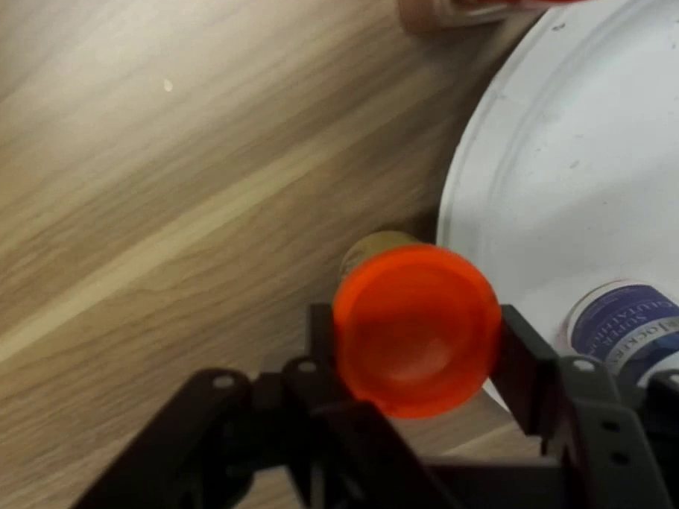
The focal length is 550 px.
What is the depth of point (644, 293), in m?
0.214
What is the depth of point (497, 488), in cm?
9.0
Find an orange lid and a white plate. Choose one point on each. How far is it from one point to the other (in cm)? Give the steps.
Orange lid: at (417, 314), depth ≈ 15.7 cm
White plate: at (616, 182), depth ≈ 21.3 cm
Gap in the image plane ≈ 10.0 cm
Depth gap = 21.3 - 15.7 = 5.6 cm
Total distance = sqrt(gap in the image plane^2 + depth gap^2) = sqrt(10.0^2 + 5.6^2) = 11.5 cm
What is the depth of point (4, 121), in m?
0.215
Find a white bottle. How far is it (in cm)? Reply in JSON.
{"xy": [633, 329], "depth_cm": 19.8}
